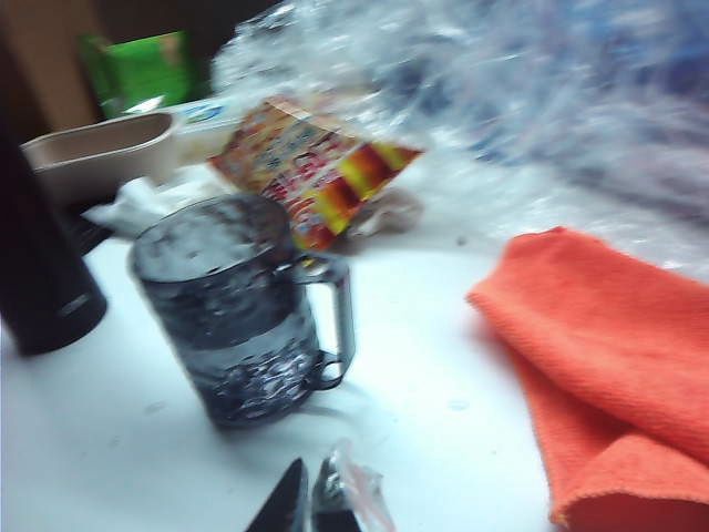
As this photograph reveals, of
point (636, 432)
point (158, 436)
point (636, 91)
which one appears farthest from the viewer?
point (636, 91)

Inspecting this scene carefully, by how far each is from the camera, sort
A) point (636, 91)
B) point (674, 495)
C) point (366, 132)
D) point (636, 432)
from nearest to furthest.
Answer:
point (674, 495), point (636, 432), point (636, 91), point (366, 132)

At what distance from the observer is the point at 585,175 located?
380mm

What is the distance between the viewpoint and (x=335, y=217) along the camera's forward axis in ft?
1.227

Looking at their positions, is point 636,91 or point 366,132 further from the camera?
point 366,132

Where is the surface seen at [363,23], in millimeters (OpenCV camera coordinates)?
(2, -191, 401)

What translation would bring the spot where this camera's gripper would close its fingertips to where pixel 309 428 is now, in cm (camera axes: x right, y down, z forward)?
(-1.7, 4.7, 16.3)

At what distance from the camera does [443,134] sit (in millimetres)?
375

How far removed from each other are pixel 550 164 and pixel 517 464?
0.830 ft

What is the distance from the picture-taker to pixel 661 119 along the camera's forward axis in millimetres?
328

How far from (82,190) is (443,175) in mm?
357

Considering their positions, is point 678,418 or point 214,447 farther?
point 214,447

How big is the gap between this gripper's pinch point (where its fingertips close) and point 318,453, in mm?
160

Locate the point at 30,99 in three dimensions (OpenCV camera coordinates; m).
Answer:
(-0.381, -0.190, 0.582)

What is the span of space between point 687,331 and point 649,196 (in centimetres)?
13.2

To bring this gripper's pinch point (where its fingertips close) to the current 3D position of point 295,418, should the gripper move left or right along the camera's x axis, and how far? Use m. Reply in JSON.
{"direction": "left", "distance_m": 0.026}

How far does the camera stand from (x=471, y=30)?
0.345m

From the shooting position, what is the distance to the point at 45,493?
0.252 m

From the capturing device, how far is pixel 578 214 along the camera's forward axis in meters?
0.364

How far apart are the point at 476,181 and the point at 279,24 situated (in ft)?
0.860

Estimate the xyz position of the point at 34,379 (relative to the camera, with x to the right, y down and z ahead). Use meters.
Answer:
(-0.210, 0.074, 0.325)

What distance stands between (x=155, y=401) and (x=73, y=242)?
0.134 metres

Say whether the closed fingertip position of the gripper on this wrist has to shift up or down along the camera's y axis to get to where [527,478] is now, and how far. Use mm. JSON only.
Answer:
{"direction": "down", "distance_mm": 55}

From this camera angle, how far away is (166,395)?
29.4cm

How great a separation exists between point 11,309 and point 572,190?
0.404 metres

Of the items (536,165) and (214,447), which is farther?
(536,165)

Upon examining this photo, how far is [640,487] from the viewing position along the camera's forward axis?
0.184m
